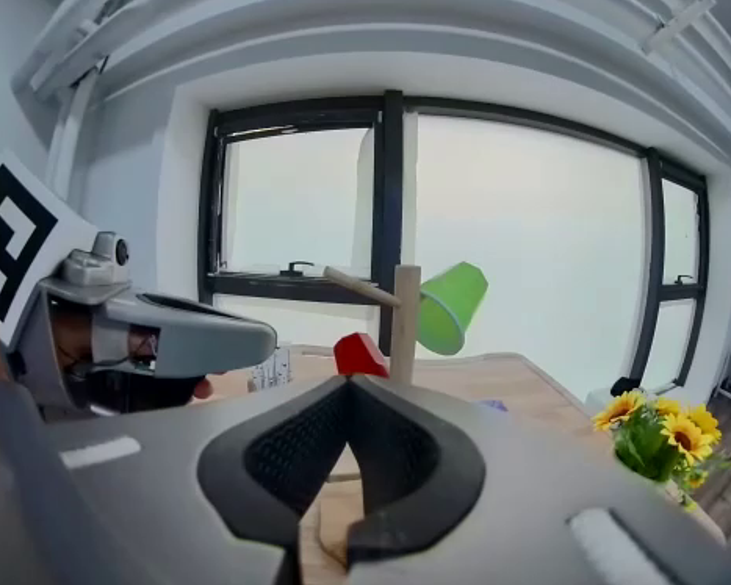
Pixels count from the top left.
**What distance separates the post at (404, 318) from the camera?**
192 mm

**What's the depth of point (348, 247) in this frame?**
1077 mm

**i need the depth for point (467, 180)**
979 mm

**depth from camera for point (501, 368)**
686 mm

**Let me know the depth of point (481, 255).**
1044 mm

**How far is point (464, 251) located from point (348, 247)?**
538 mm

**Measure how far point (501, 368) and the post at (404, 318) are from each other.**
668 mm

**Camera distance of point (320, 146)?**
966 mm

